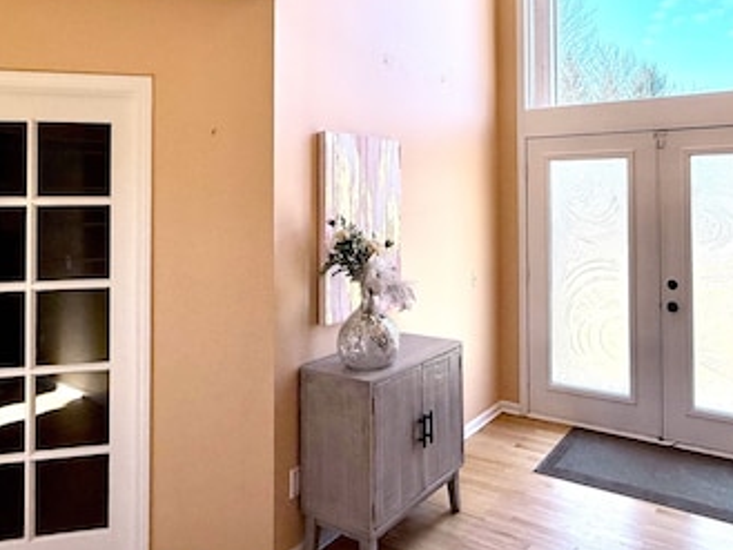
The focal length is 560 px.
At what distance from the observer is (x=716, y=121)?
3.28 metres

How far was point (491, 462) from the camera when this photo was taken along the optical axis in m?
3.76

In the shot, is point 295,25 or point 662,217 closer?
point 295,25

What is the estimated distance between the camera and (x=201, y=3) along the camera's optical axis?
243cm

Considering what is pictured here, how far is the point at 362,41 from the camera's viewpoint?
9.79 ft

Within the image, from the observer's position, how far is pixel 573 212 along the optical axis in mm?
4020

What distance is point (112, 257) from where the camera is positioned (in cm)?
262

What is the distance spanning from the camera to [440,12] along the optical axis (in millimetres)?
3540

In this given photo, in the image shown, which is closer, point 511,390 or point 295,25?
point 295,25

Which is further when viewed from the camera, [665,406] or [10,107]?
[665,406]

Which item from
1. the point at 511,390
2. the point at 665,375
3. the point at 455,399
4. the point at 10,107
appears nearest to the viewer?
the point at 10,107

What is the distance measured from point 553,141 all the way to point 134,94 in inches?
113

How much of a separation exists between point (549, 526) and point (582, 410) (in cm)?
132

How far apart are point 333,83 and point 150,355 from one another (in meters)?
1.52

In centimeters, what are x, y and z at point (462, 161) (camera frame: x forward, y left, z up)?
(391, -72, 84)

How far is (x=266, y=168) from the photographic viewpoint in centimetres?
255

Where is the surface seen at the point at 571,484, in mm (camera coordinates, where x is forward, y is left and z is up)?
(3402, -1243, -1206)

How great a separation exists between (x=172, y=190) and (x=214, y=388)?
2.92 ft

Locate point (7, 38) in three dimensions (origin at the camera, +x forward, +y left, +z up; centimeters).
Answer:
(235, 142, 98)

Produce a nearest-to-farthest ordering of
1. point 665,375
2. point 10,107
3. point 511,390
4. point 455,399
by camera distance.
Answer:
point 10,107 < point 455,399 < point 665,375 < point 511,390

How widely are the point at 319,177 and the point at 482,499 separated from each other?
6.65 feet

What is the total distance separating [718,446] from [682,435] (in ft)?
0.71

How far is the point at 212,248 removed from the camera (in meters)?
2.59
